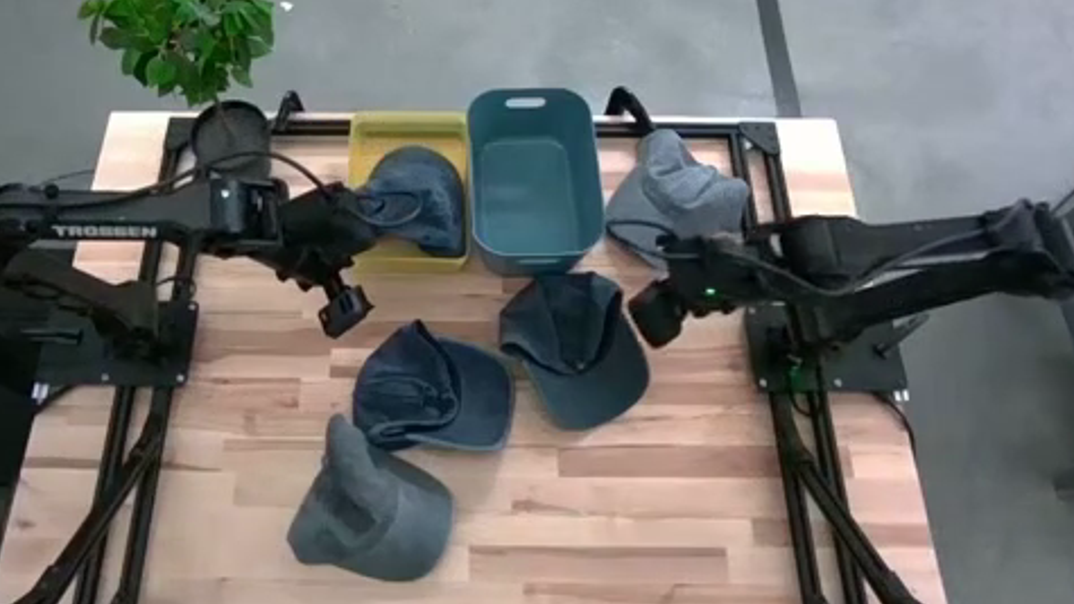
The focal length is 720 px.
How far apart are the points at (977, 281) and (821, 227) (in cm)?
22.1
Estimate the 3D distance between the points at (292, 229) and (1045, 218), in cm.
78.3
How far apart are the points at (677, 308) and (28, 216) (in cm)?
67.7
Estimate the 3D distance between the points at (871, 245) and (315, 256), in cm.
57.7
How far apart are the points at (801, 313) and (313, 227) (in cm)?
62.1
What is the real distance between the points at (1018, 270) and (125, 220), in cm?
87.1
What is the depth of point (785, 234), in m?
0.73
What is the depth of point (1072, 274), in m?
0.71
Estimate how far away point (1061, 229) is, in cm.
72.6
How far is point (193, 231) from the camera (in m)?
0.70
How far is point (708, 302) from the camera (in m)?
0.81
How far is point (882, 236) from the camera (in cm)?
70.4
